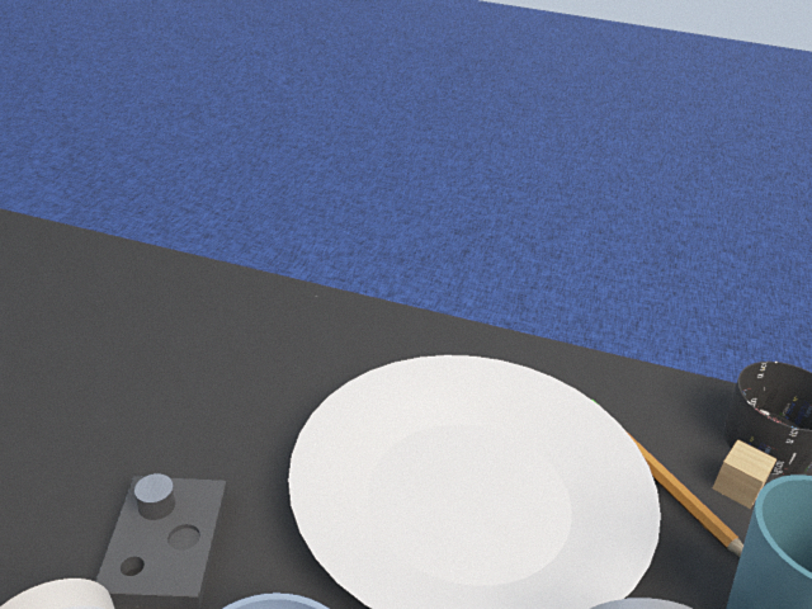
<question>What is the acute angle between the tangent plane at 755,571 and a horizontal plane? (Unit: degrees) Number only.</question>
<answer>83</answer>
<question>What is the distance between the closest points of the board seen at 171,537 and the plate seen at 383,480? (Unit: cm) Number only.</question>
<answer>4</answer>
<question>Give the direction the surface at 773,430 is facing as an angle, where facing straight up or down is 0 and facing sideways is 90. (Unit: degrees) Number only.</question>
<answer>86</answer>
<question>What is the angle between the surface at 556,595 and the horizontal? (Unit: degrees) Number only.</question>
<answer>29</answer>
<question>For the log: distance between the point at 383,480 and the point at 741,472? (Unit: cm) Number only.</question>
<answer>21</answer>
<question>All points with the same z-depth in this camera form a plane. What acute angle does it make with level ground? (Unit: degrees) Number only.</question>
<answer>54</answer>
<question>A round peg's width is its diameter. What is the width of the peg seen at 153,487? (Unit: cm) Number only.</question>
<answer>2</answer>
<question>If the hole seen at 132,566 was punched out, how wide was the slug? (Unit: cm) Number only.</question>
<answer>1</answer>
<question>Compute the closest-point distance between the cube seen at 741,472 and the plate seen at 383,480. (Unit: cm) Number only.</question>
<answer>5</answer>
